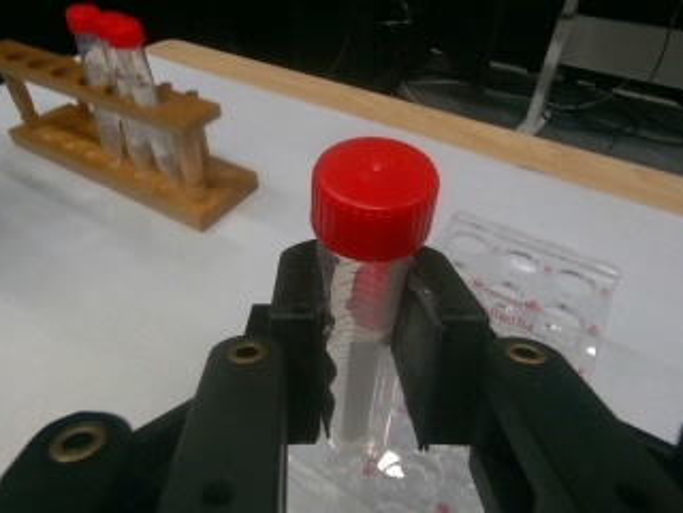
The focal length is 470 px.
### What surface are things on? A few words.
A white tabletop with wooden edging

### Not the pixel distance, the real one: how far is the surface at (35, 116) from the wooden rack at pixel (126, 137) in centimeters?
14.7 centimeters.

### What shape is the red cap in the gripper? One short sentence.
It is a short cylinder with a flat top.

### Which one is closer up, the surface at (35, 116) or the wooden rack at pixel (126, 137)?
The wooden rack at pixel (126, 137).

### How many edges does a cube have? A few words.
It has twelve edges

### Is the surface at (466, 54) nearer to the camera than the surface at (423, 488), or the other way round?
The surface at (423, 488).

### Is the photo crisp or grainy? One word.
Grainy

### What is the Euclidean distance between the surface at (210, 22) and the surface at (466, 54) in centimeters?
91.5 centimeters.

